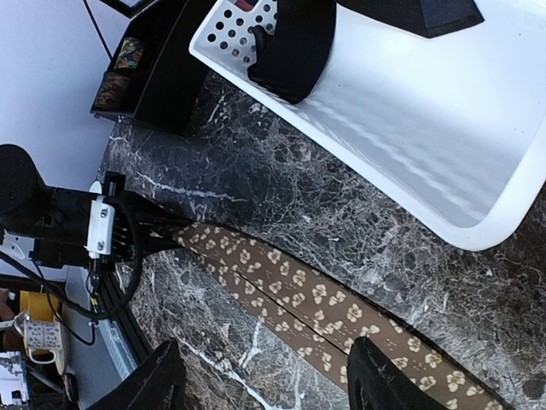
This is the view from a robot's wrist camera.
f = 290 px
Measure how far the white basket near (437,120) sits above or below the gripper's centerline in the wrist view. I need it in centimeters.
up 6.7 cm
Are the gripper fingertips closer than 7 cm to the cloth near (319,318)? True or false?
false
Measured only along the gripper's pointing direction, how far away from the fingertips is the white basket in centimeters?
11.3 cm
How far across, left or right, is the white basket from the jaws in centimeters?
right 11.4 cm
